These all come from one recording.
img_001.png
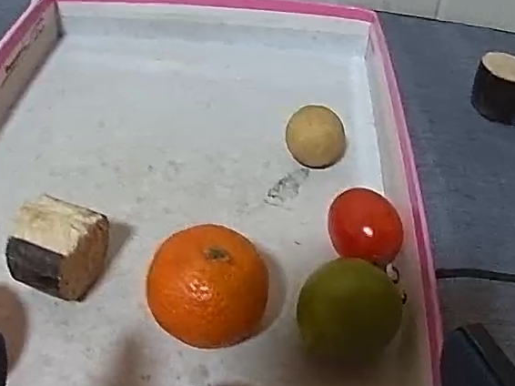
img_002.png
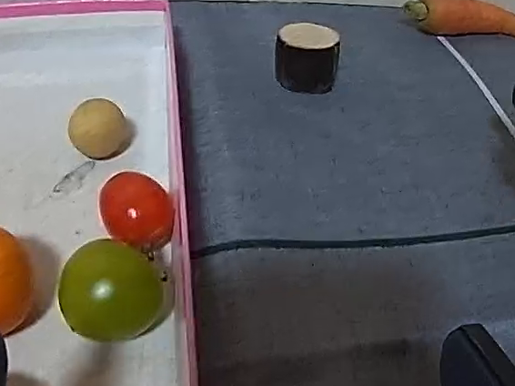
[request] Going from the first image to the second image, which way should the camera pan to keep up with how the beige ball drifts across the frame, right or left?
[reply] left
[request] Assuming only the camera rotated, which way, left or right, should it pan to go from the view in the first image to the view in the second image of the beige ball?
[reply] right
